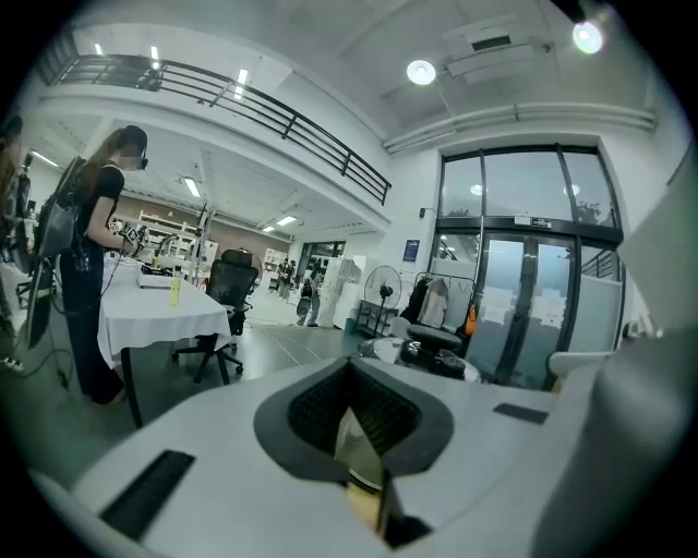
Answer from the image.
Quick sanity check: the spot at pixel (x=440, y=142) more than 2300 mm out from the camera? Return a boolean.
True
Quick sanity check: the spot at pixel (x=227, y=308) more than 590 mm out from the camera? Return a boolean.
True
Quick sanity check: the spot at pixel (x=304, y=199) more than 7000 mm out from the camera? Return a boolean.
False
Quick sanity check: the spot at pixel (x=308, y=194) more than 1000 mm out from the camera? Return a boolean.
True
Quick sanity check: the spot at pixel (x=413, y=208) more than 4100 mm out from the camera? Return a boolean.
False
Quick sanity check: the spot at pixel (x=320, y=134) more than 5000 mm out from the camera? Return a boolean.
False
